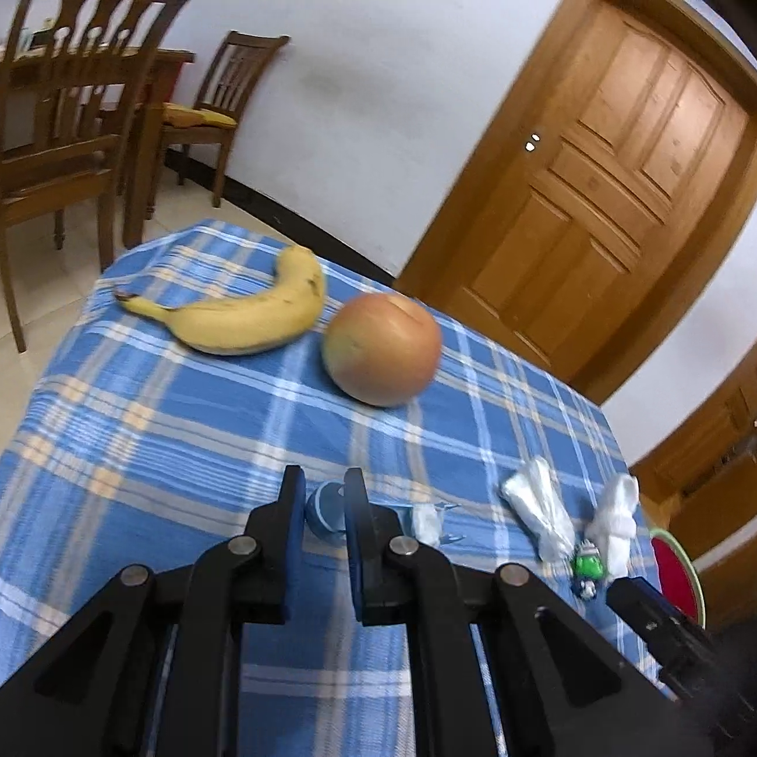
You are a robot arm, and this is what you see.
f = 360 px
Width of the round orange-brown fruit near (382, 345) greater than 10 cm? True or false? -> false
How far does the banana near (260, 321) sit from the round orange-brown fruit near (382, 345)? -> 6.8 cm
